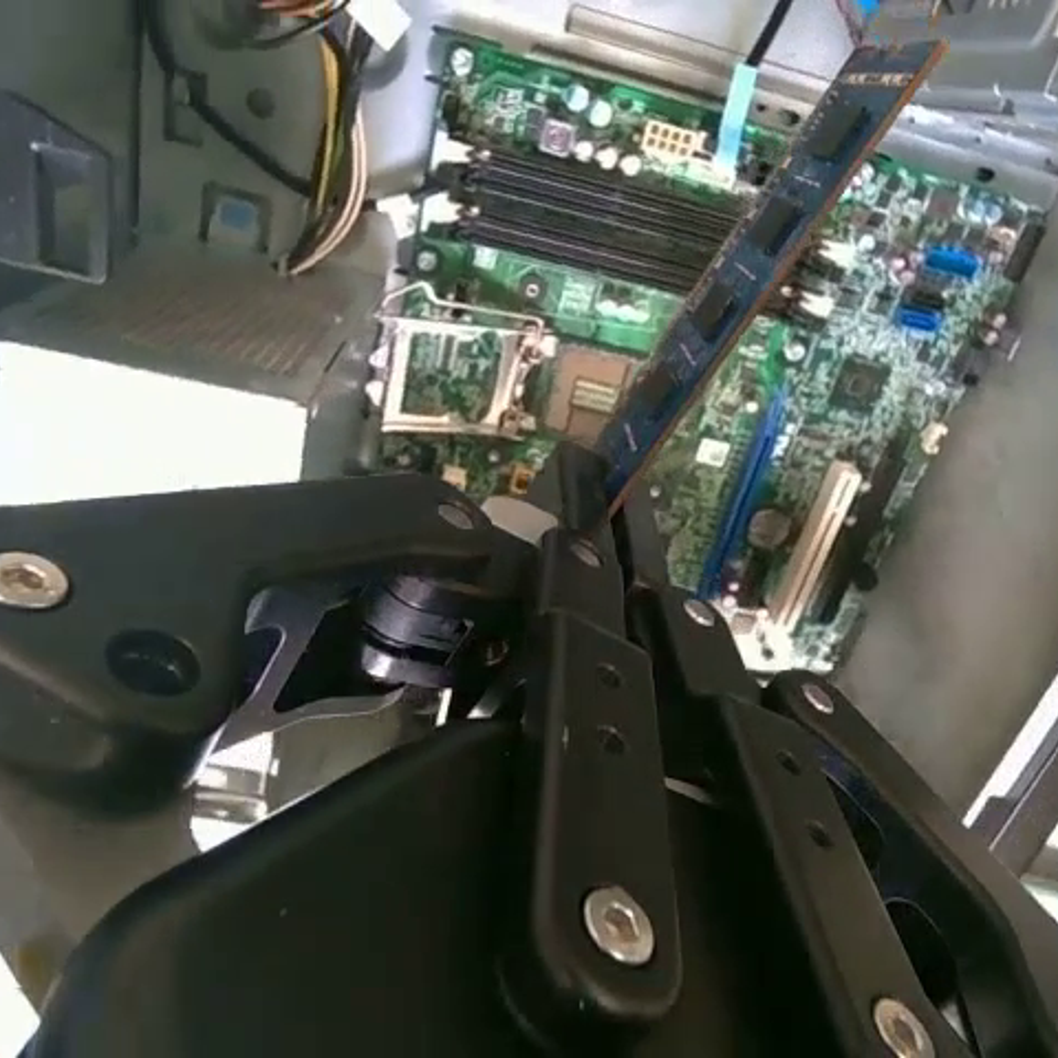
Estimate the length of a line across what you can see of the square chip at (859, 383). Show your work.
Actual span ~ 2.3 cm
Edge pixels: (850, 412), (868, 359)
Span in pixels = sqrt((868 - 850)**2 + (412 - 359)**2) = 56 px
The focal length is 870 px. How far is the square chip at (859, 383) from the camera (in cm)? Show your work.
Distance from the camera = focal length * actual span / span in pixels = 870 * 2.3 / 56 = 35.7 cm
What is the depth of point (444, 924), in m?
0.065
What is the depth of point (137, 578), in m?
0.076
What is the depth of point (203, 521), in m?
0.087
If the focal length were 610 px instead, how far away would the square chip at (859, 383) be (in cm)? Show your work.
Distance from the camera = focal length * actual span / span in pixels = 610 * 2.3 / 56 = 25.1 cm
